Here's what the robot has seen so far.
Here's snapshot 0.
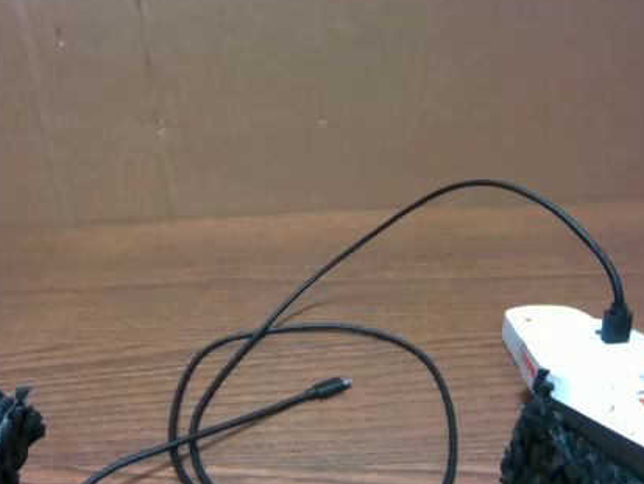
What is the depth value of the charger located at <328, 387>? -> 35 cm
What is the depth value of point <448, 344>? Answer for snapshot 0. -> 40 cm
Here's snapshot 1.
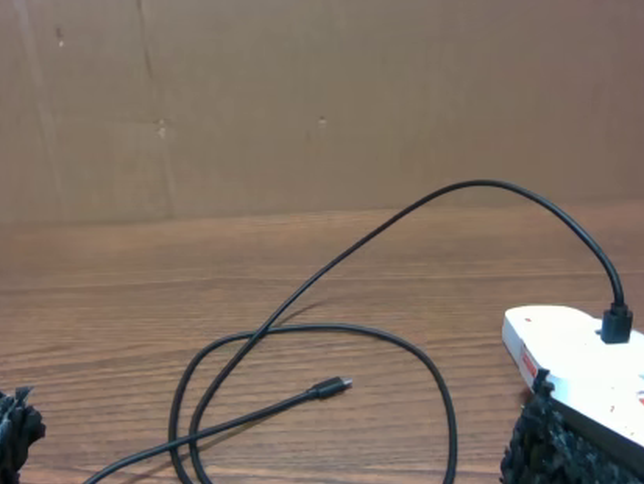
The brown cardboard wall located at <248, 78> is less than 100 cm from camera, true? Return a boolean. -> true
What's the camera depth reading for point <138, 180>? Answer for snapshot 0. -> 62 cm
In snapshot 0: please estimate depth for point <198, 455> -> 31 cm
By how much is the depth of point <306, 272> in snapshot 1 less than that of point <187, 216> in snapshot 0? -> 14 cm
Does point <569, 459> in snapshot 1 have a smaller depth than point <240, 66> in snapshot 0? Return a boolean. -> true
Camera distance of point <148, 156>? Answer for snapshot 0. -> 61 cm
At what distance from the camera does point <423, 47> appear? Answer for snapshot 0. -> 57 cm
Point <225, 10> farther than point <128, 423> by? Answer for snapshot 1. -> 21 cm
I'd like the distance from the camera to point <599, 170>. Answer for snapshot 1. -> 64 cm
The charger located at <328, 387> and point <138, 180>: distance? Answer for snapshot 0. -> 40 cm
